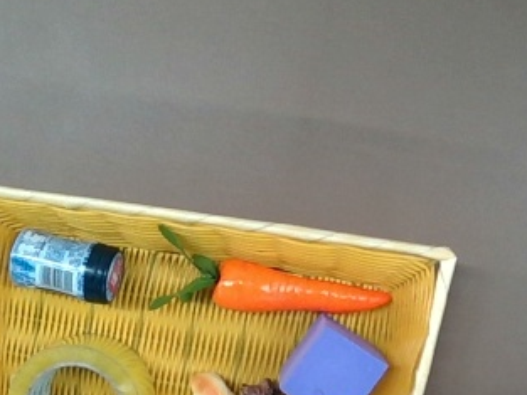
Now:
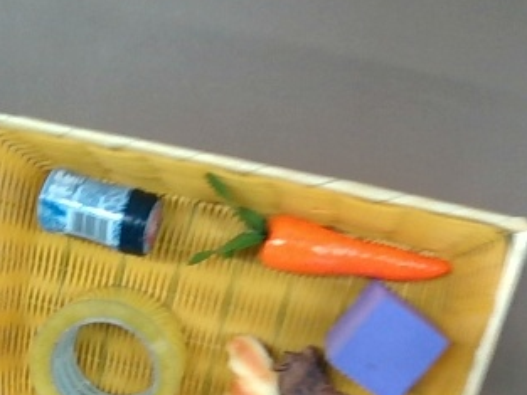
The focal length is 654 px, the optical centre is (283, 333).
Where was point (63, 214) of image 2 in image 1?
[32, 269]
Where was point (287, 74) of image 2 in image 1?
[229, 135]
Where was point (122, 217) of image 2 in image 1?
[84, 269]
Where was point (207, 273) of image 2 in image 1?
[169, 316]
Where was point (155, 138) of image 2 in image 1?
[115, 198]
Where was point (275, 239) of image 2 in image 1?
[225, 281]
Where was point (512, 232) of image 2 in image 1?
[437, 261]
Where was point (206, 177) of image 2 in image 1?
[158, 229]
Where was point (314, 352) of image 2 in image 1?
[270, 384]
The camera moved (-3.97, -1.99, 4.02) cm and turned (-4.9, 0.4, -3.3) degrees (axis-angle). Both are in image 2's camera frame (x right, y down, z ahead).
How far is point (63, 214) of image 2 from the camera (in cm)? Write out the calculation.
Same point in image 1: (32, 269)
Lens distortion: small
With the camera's turn undone = (32, 269) rotated by (4.9, -0.4, 3.3) degrees = (29, 197)
Shift in x = 29 - 63 = -34 px
Pixels from centre = 29 - 283 = -254 px
Depth = (focal length * move right - pixels from centre * move ahead) / shift = (654 * (-3.97) - (-254) * 4.02) / (-34) = (-2596.38 - (-1021.08)) / (-34) = -1575.3 / (-34) = 46.3 cm
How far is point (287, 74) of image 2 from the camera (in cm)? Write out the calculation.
Same point in image 1: (229, 135)
Lens distortion: small
With the camera's turn undone = (229, 135) rotated by (4.9, -0.4, 3.3) degrees = (236, 69)
Shift in x = 236 - 287 = -51 px
Pixels from centre = 236 - 283 = -47 px
Depth = (focal length * move right - pixels from centre * move ahead) / shift = (654 * (-3.97) - (-47) * 4.02) / (-51) = (-2596.38 - (-188.94)) / (-51) = -2407.44 / (-51) = 47.2 cm
